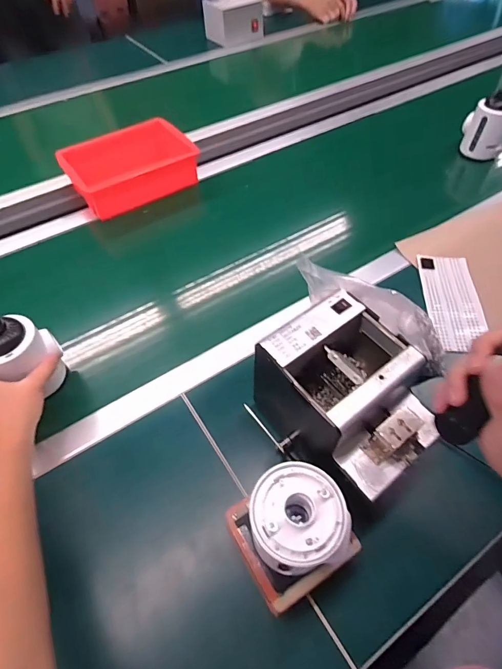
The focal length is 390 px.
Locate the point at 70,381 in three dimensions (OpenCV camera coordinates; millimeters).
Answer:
(-276, 72, 596)

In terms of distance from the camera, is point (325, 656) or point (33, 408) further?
point (33, 408)

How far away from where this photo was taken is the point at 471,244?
3.041 feet

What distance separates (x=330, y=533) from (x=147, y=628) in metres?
0.23

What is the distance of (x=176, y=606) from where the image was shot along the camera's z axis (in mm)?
399

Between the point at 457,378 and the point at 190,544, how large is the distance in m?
0.33

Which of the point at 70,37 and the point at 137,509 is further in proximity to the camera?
the point at 70,37

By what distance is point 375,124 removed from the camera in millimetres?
1076

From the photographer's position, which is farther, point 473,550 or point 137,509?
point 137,509

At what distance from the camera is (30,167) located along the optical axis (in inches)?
69.14

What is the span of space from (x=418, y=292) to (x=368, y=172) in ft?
2.13

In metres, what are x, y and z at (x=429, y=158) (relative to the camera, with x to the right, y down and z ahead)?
(0.452, -0.448, 0.988)

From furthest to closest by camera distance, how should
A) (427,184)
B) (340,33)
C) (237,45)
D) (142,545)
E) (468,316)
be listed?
(340,33)
(237,45)
(427,184)
(468,316)
(142,545)

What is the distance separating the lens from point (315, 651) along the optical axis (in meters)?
0.37

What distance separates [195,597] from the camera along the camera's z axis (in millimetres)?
402

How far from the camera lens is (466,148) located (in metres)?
0.85

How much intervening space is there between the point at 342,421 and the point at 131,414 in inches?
14.04

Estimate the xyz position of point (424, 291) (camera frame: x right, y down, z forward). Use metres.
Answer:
(0.280, -0.070, 0.629)

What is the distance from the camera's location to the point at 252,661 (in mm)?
370

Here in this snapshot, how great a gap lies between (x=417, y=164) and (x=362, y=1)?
1.43m

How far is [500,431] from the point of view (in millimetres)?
255

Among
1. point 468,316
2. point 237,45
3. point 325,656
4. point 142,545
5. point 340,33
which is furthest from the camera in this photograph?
point 340,33

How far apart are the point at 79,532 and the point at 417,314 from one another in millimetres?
489
